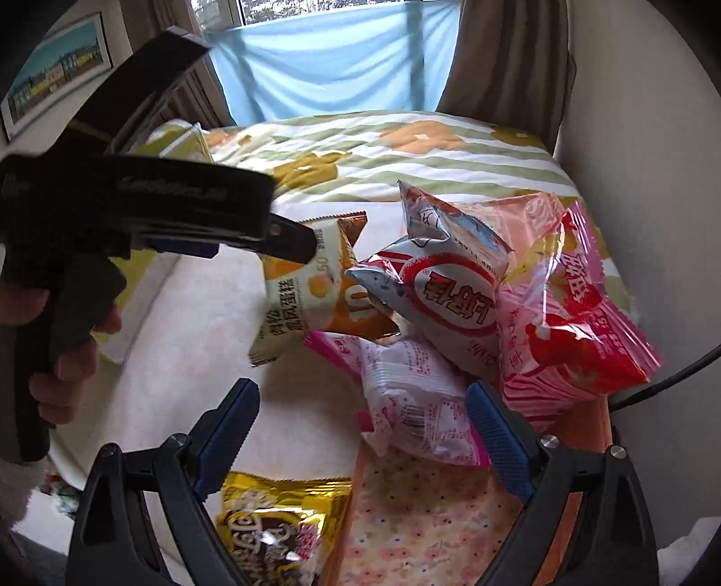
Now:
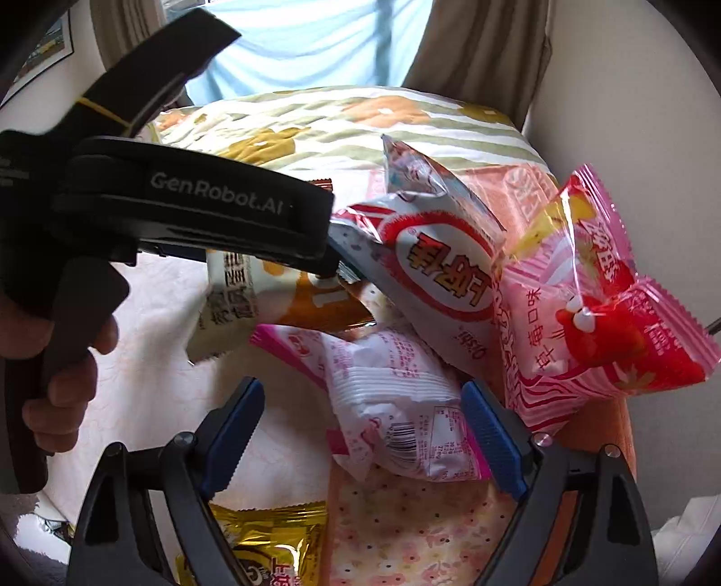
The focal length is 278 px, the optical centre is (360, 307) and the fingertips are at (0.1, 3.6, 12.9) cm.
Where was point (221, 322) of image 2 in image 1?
[277, 333]
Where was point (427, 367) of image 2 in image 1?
[438, 368]
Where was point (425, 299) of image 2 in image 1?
[439, 321]
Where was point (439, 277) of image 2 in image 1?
[449, 305]
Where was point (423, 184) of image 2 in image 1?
[433, 229]
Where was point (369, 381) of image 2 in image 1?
[391, 372]
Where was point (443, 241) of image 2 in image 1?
[450, 277]
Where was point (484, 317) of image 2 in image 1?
[489, 332]
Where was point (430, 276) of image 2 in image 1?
[442, 304]
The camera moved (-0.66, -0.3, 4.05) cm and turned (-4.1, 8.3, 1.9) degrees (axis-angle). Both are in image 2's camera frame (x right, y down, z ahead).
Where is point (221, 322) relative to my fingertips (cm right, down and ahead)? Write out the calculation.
Match in image 1: (277, 333)
Lens distortion: too large to triangulate
Depth by eye ≈ 12.8 cm
Right of the camera ≈ -7.1 cm
Down from the camera ≈ 0.8 cm
Offset = (right, down, depth) - fingertips = (-7.1, 0.8, 12.8) - (0.1, 3.6, 12.9) = (-7.2, -2.8, -0.1) cm
Between the fingers? no
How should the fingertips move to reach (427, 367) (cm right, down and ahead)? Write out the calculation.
Match in image 1: (438, 368)
Lens distortion: too large to triangulate
Depth by eye ≈ 11.5 cm
Right of the camera = (x - centre x) · depth / focal length = (427 - 360) · 11.5 / 278 = 2.8 cm
Down from the camera = (y - centre y) · depth / focal length = (367 - 307) · 11.5 / 278 = 2.5 cm
Offset = (right, down, depth) - fingertips = (2.8, 2.5, 11.5) - (0.1, 3.6, 12.9) = (2.7, -1.1, -1.4) cm
Between the fingers? maybe
